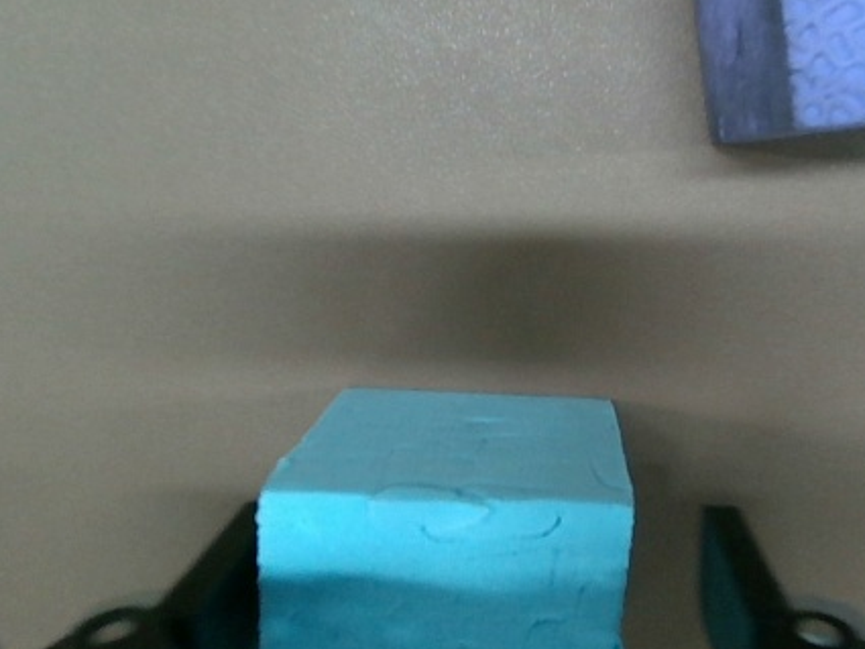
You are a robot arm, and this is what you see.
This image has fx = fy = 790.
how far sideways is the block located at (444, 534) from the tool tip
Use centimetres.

left by 0.5

